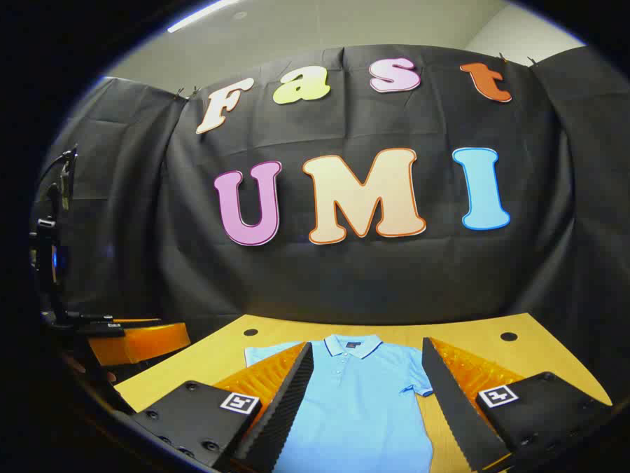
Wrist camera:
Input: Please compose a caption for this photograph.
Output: A gripper faces a collared garment laid on a table beneath colourful letters reading "Fast UMI".
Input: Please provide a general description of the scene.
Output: A wide-angle view shows a light blue collared garment lying on a wooden table between two gripper fingers with orange and black parts. Behind the table hangs a dark cloth backdrop decorated with colourful letters. Part of another device with an orange element is visible at the left.
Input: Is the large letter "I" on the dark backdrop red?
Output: No, it is blue.
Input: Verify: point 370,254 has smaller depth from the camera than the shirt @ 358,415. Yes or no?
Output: no
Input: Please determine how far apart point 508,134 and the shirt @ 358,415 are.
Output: around 103.1cm
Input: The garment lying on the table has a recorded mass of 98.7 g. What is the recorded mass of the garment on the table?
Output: 98.7 g
